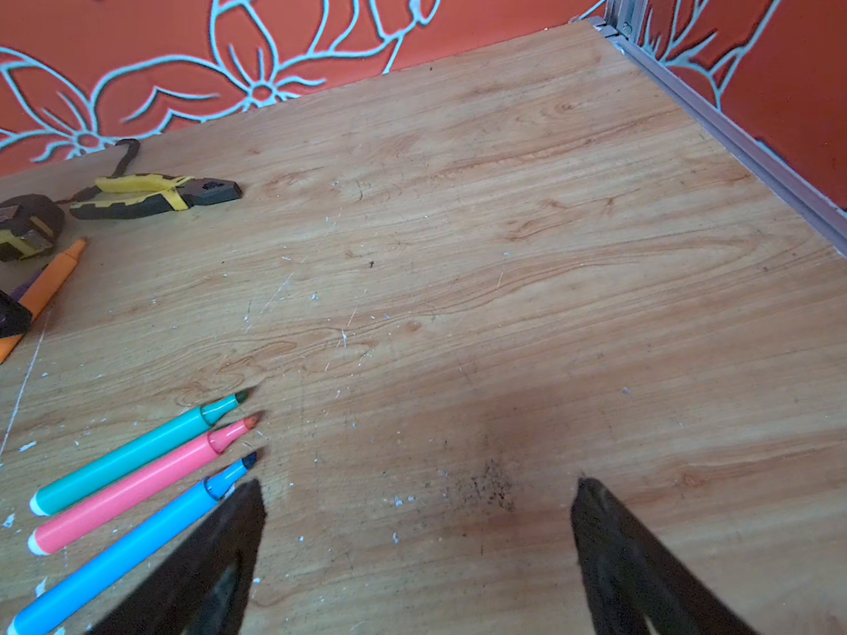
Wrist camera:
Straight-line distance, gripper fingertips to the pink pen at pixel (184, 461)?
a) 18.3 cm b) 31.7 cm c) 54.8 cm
a
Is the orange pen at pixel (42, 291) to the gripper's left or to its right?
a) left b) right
a
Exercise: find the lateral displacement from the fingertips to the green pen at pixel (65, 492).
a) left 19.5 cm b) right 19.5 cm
a
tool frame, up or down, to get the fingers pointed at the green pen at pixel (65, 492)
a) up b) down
b
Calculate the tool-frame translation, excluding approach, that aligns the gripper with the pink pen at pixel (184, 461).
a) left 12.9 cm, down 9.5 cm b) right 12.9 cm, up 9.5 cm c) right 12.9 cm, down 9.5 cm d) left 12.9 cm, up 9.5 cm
a
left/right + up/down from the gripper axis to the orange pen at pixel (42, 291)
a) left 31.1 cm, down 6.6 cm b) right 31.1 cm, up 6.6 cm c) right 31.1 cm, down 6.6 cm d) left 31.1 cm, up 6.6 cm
a
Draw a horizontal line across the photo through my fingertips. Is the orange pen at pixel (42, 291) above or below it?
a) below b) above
b
